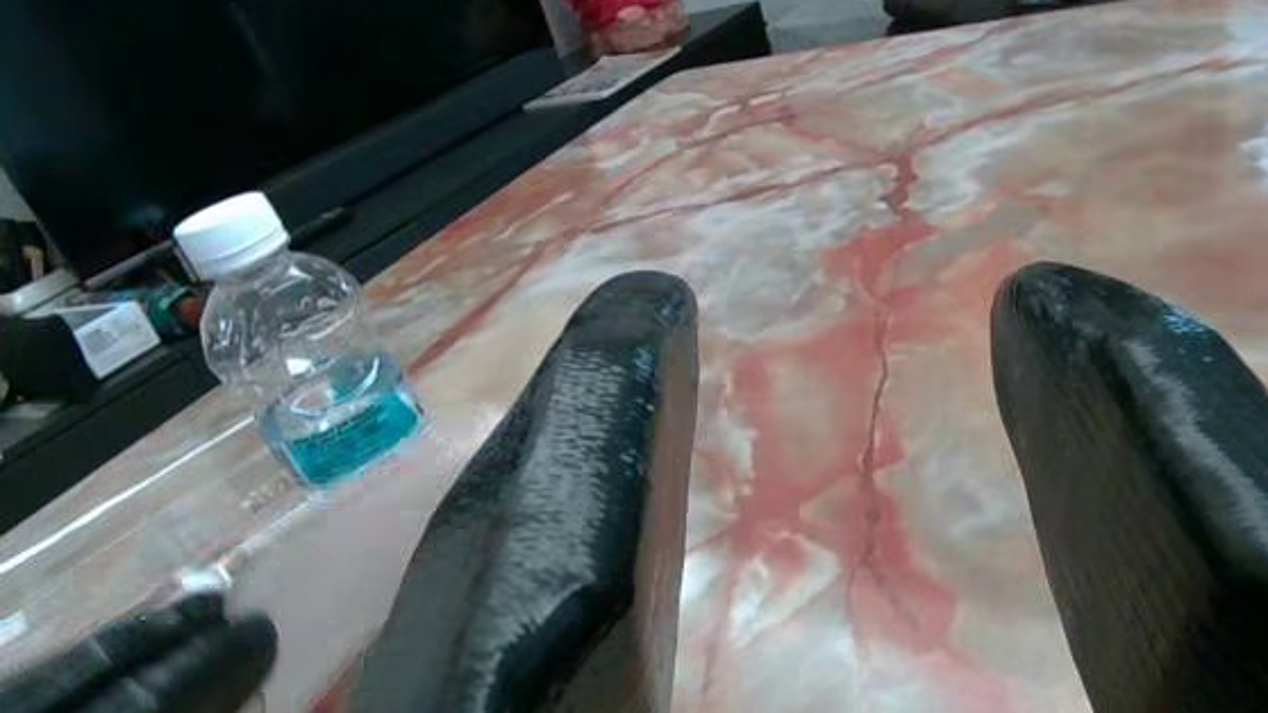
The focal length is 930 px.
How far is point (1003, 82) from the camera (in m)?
0.619
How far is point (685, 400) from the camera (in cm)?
9.0
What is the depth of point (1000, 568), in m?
0.259
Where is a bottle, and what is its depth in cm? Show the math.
Position in the image: (289, 341)
Opposite edges: (220, 202), (358, 470)
Apparent span = √((358 − 220)² + (470 − 202)²) = 301 px
Actual span ≈ 9.8 cm
Distance = focal length × actual span / apparent span = 930 × 9.8 / 301 = 30.3 cm
